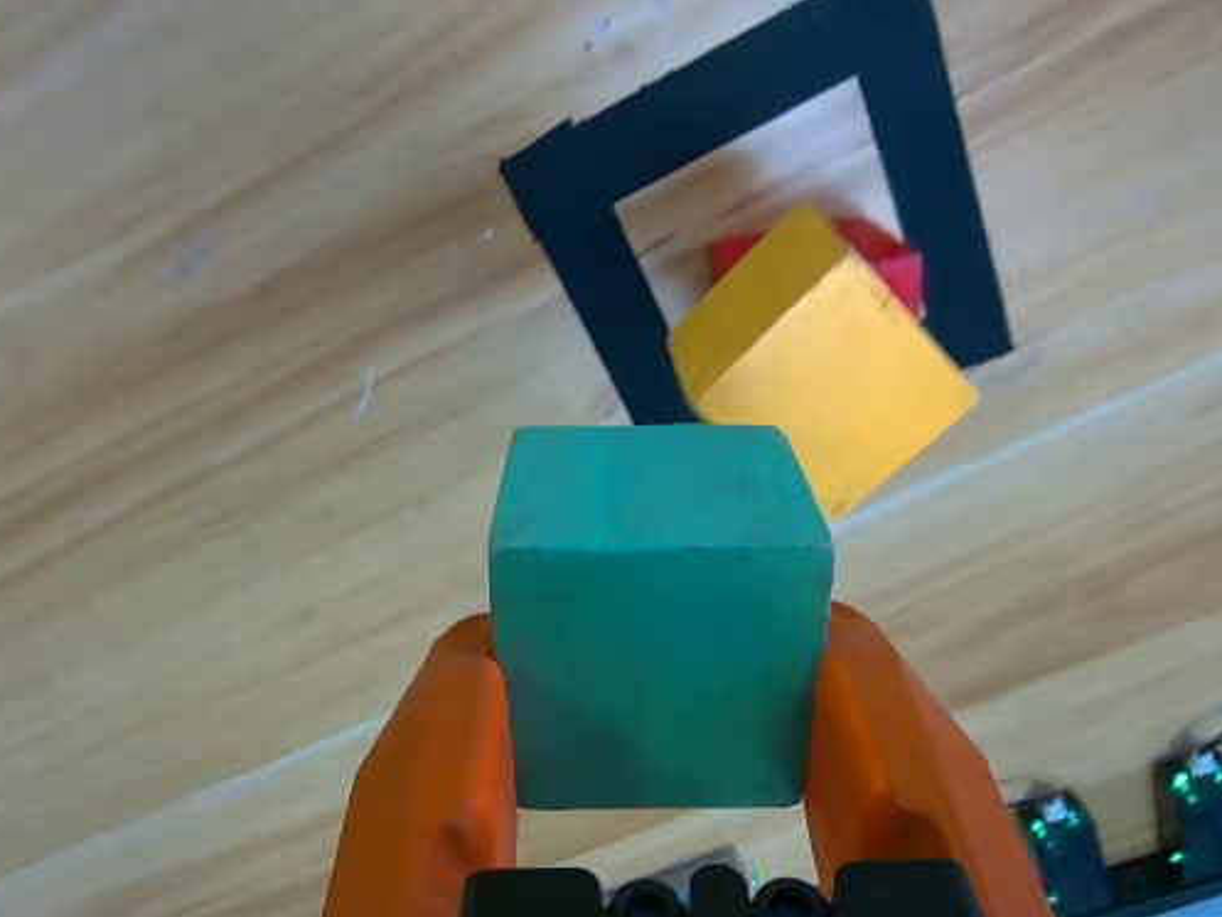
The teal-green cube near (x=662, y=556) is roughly 4 centimeters across.
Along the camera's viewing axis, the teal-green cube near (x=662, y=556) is 11 centimeters out.
